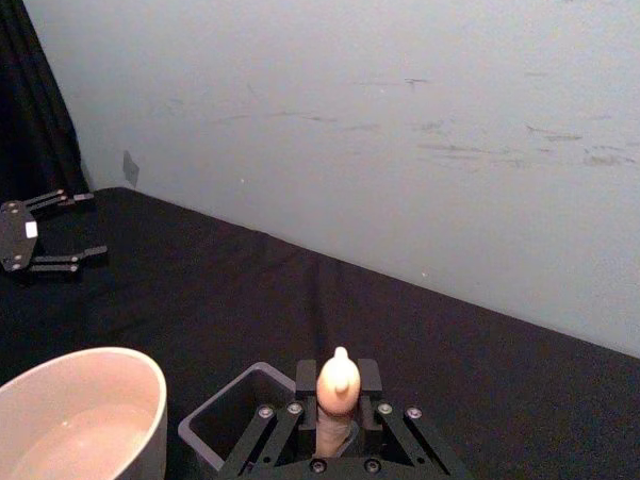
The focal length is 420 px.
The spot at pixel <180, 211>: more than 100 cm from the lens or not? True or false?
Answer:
false
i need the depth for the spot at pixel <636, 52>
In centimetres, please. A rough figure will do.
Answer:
28 cm from the camera.
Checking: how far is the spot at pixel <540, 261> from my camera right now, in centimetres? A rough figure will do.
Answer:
It's about 38 cm away.
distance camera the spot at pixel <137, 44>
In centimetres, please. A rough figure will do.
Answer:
The depth is 62 cm.
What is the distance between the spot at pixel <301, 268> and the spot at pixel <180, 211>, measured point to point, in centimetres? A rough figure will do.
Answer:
About 31 cm.
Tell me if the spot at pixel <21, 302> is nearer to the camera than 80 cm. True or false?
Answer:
true
